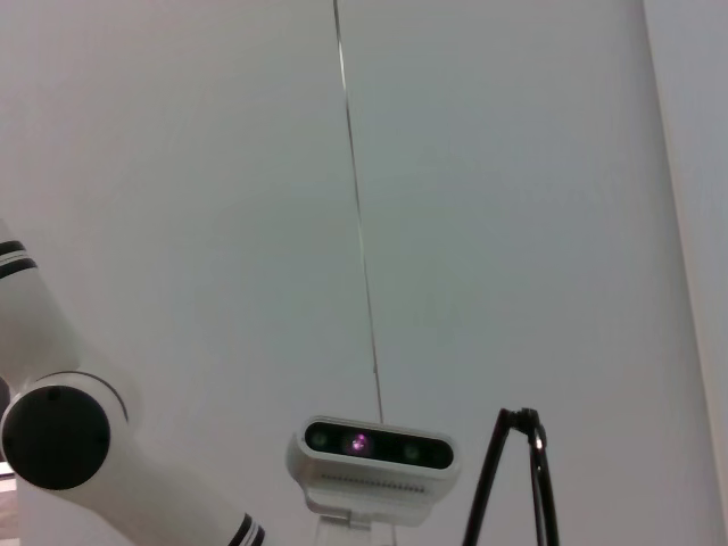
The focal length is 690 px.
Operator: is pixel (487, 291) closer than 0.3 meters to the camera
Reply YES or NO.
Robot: NO
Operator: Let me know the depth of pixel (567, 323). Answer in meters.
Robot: 0.741 meters
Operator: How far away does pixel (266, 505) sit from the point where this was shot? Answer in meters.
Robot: 0.723 meters
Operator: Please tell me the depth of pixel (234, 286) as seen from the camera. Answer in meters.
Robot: 0.733 meters
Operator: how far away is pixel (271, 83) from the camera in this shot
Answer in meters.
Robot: 0.745 meters
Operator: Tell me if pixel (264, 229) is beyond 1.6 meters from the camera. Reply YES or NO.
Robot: NO
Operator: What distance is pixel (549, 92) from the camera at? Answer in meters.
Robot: 0.752 meters
